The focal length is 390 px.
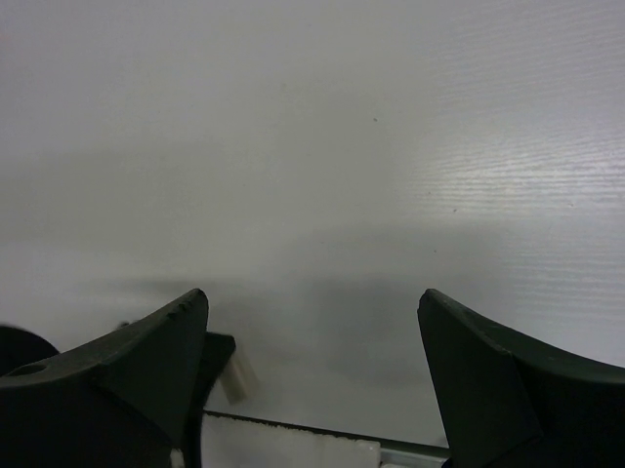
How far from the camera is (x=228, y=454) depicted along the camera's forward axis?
1.076 ft

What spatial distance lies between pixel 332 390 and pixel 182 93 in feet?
0.905

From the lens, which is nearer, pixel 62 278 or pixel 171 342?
pixel 171 342

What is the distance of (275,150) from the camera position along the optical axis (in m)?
0.300

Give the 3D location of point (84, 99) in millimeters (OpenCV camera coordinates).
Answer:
(-227, -133, 370)

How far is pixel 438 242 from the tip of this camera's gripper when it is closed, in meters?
0.142

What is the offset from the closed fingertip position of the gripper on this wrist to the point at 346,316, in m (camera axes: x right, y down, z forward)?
(0.024, 0.036, 0.139)

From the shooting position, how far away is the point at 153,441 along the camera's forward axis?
0.098 meters

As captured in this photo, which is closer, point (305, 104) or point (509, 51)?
point (509, 51)

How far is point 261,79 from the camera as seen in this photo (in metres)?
0.301

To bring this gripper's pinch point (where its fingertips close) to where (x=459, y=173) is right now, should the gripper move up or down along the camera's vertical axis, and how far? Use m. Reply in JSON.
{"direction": "up", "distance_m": 0.065}

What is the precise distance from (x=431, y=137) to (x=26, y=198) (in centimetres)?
41.8

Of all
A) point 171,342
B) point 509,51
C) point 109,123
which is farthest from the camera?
point 109,123

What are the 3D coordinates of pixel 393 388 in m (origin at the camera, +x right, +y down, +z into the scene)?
(0.055, 0.111, 0.278)

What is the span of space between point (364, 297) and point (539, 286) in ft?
0.374

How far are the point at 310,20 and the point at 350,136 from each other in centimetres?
9.3

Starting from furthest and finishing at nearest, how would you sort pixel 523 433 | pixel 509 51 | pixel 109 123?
pixel 109 123 → pixel 509 51 → pixel 523 433

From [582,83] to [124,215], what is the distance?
37.2cm

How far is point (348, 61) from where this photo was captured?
275mm

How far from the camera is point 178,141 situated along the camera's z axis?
1.092 ft

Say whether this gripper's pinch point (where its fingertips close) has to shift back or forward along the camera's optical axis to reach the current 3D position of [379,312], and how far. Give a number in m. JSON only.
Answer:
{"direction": "forward", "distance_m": 0.130}

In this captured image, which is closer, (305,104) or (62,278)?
(305,104)

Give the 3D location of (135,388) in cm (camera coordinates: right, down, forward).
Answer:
(-4.2, 3.5, 8.8)

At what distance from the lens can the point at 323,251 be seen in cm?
29.1

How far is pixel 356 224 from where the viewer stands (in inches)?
11.04

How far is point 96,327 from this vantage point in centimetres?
38.3

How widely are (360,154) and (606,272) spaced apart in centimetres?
17.0
